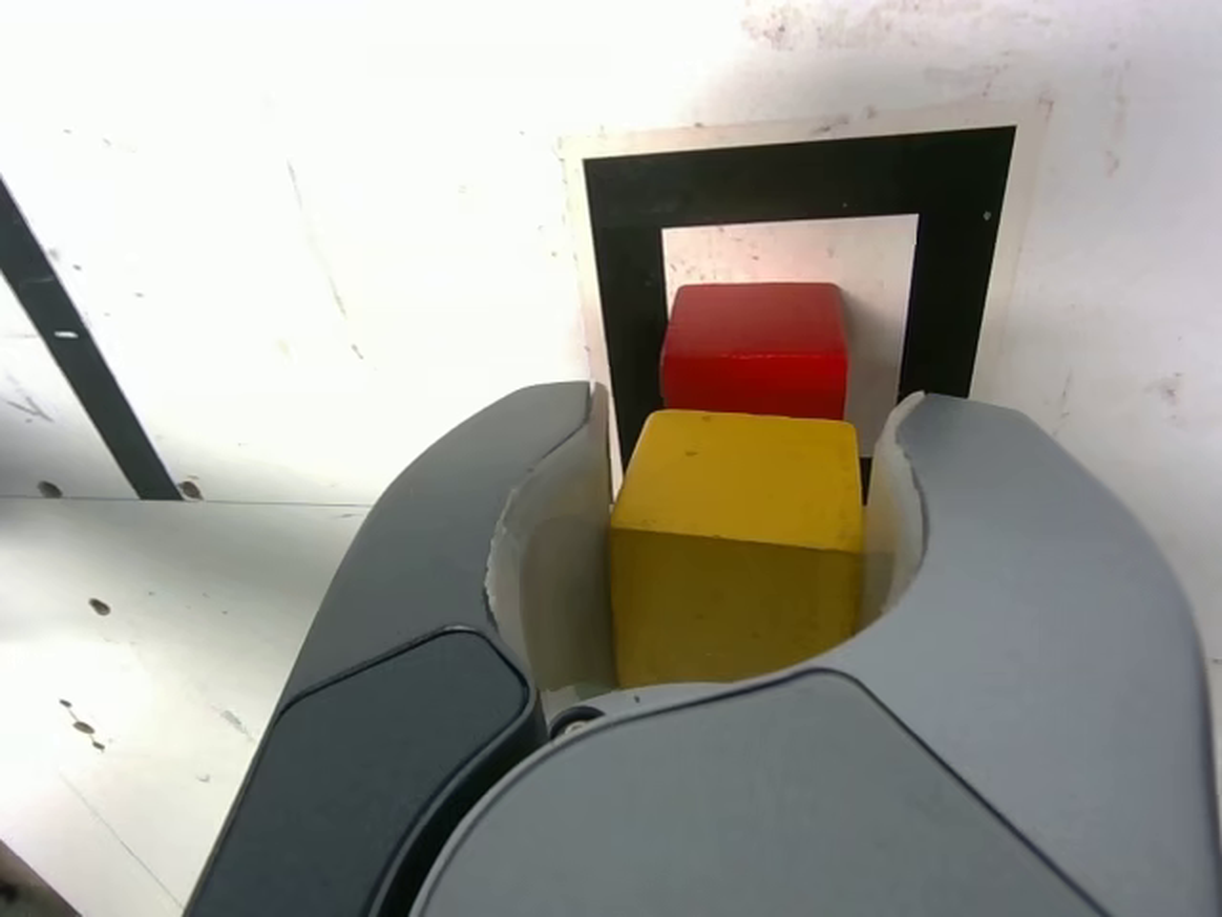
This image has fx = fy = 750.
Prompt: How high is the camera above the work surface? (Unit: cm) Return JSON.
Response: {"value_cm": 18.6}

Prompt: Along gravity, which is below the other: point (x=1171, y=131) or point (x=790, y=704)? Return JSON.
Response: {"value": "point (x=1171, y=131)"}

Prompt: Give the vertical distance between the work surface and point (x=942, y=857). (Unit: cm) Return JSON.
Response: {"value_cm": 15.8}

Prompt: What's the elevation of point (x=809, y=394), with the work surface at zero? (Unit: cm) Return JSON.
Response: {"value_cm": 4.3}

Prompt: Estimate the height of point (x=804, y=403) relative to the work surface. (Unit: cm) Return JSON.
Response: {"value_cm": 4.3}

